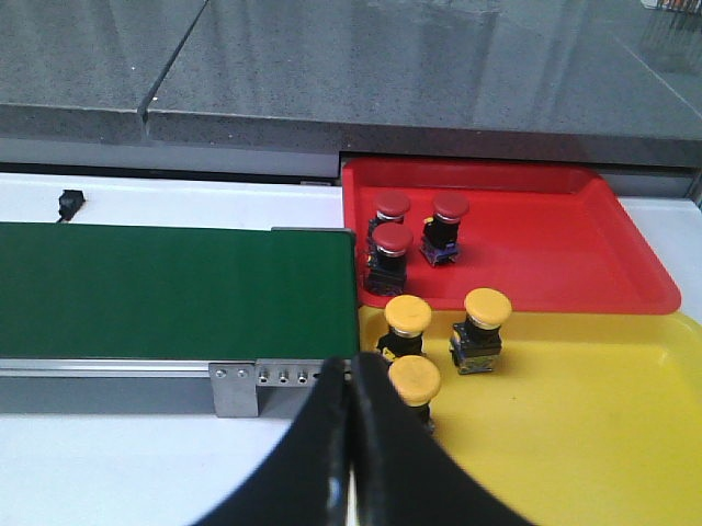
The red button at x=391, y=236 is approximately 1.5 inches in width.
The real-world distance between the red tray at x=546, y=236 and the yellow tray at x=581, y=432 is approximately 9.9 inches.
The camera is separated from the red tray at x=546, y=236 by 24.7 inches.
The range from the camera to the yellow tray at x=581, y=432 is 17.2 inches.
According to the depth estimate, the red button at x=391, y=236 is 19.5 inches from the camera.
